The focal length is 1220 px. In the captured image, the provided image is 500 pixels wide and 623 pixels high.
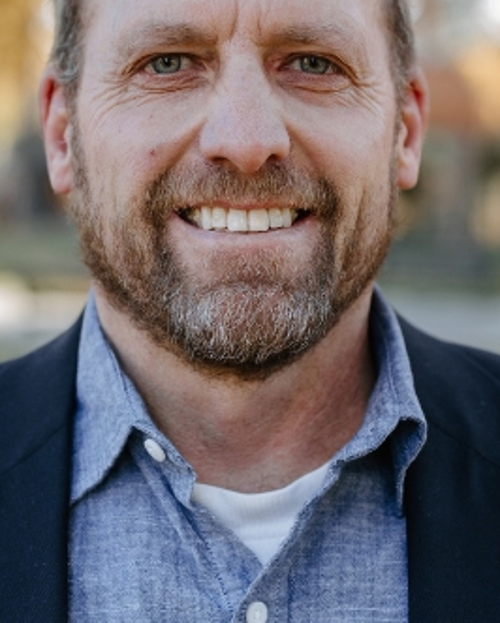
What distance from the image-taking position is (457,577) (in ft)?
6.29

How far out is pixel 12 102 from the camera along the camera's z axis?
32842 mm

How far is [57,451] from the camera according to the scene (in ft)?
6.65

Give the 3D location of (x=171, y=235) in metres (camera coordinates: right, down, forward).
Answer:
(-0.12, -0.12, 1.94)

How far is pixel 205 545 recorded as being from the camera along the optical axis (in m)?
1.91

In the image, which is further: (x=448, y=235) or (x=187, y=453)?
(x=448, y=235)

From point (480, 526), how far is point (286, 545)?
35cm

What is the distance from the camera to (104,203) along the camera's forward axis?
2.00m

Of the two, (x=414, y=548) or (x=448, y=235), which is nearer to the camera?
(x=414, y=548)

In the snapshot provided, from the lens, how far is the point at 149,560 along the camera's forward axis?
1.91 m

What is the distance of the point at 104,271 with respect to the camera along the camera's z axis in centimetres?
202

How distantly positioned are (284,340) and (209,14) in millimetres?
538

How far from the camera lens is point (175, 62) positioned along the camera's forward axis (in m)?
2.00

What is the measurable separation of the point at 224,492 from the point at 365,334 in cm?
41

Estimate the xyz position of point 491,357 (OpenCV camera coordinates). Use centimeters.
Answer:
(46, 9, 236)

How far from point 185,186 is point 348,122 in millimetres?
292

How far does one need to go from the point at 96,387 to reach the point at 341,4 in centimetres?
77

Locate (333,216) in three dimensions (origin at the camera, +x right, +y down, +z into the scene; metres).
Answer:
(0.13, -0.15, 1.95)

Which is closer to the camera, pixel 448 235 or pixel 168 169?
pixel 168 169

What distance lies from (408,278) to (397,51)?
16.6 m

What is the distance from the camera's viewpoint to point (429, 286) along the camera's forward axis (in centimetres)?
1799
